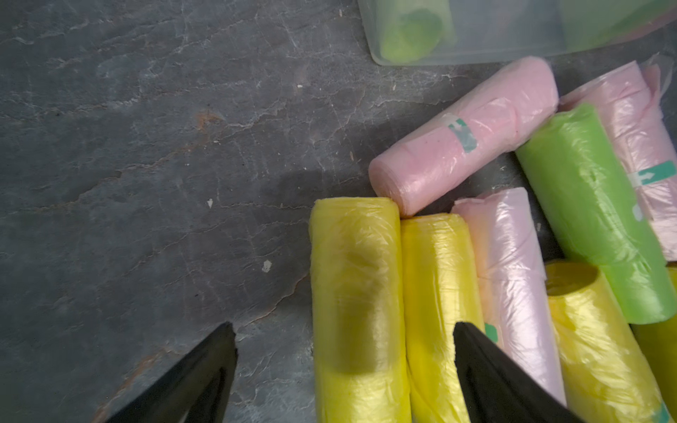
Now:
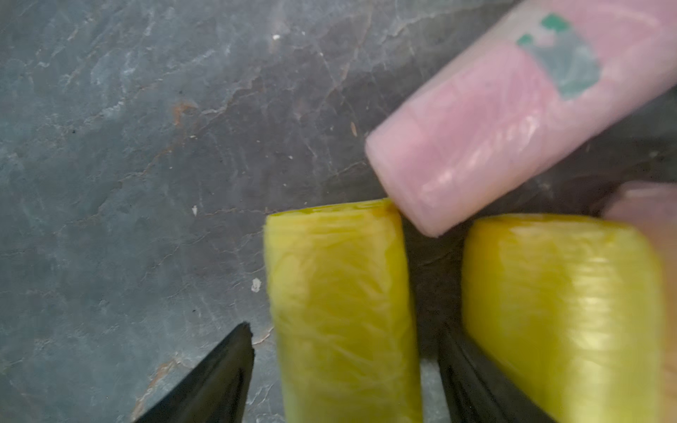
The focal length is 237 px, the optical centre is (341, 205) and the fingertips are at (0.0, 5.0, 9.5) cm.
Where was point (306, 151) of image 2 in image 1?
[317, 165]
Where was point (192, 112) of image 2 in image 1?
[218, 122]
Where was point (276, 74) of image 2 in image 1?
[297, 110]
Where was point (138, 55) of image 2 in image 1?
[164, 66]
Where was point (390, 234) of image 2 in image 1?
[396, 212]
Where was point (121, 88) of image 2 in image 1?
[137, 87]
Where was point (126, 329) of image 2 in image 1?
[96, 326]
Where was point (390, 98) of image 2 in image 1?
[375, 141]
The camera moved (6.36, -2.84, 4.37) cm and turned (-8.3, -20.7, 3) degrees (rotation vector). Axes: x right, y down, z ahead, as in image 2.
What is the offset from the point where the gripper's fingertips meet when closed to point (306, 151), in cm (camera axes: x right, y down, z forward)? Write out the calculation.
Match in image 1: (317, 165)
Lens distortion: small
Corrected for the turn = (317, 165) rotated by (8.3, 20.7, -3) degrees = (402, 126)
Parallax in x = 402 - 306 = 96 px
Pixels from centre = 402 - 341 = 61 px
Depth = (focal length * move right - pixels from centre * move ahead) / parallax = (237 * 6.36 - 61 * 4.37) / 96 = (1507.32 - 266.57) / 96 = 1240.75 / 96 = 12.9 cm
Right of the camera = (x - centre x) * depth / focal length = (306 - 341) * 12.9 / 237 = -1.9 cm
Down from the camera = (y - centre y) * depth / focal length = (151 - 205) * 12.9 / 237 = -2.9 cm
Offset = (right, down, depth) - fingertips = (-1.9, -2.9, 12.9) - (0.0, 5.0, 9.5) = (-1.9, -7.9, 3.4) cm
Between the fingers? no
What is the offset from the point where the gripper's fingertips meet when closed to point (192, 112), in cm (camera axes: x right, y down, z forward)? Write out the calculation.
Match in image 1: (218, 122)
Lens distortion: small
Corrected for the turn = (218, 122) rotated by (8.3, 20.7, -3) degrees = (305, 97)
Parallax in x = 305 - 192 = 113 px
Pixels from centre = 305 - 341 = -36 px
Depth = (focal length * move right - pixels from centre * move ahead) / parallax = (237 * 6.36 - (-36) * 4.37) / 113 = (1507.32 - (-157.32)) / 113 = 1664.64 / 113 = 14.7 cm
Right of the camera ~ -9.2 cm
Down from the camera ~ -5.5 cm
Offset = (right, down, depth) - fingertips = (-9.2, -5.5, 14.7) - (0.0, 5.0, 9.5) = (-9.2, -10.5, 5.2) cm
Between the fingers? no
